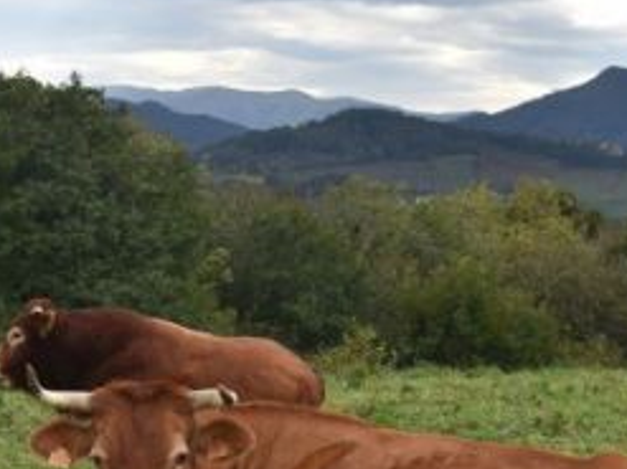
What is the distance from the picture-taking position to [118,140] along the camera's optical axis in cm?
5024

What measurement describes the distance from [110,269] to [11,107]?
23.7ft

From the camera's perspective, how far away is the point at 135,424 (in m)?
8.11

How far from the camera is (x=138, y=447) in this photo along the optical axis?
802cm

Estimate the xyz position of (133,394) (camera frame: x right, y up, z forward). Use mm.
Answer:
(-929, -825, 8237)

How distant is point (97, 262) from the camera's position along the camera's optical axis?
46.2 m

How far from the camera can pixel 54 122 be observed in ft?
162

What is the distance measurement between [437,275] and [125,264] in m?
14.2

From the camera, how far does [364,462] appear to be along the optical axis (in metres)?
8.25

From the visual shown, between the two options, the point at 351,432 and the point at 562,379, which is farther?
the point at 562,379

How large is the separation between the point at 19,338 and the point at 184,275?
108ft

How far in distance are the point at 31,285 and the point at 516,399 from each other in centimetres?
2733

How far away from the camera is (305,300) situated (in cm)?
6320

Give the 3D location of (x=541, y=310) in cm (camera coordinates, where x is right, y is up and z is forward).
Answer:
(789, -263, 5511)

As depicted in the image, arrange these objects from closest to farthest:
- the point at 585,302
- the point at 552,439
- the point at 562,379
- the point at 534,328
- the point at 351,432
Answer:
the point at 351,432
the point at 552,439
the point at 562,379
the point at 534,328
the point at 585,302

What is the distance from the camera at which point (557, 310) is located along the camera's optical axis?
6408 centimetres

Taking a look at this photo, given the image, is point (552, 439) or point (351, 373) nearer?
point (552, 439)

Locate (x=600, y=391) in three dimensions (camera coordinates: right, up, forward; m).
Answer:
(3.74, -2.05, 20.76)

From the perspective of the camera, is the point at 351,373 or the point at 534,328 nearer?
the point at 351,373

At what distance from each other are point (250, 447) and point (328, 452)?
0.42 meters

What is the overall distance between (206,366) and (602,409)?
4.91 meters

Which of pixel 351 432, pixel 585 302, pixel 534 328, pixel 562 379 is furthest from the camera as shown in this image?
pixel 585 302

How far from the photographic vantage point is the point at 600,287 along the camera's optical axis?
63653 mm
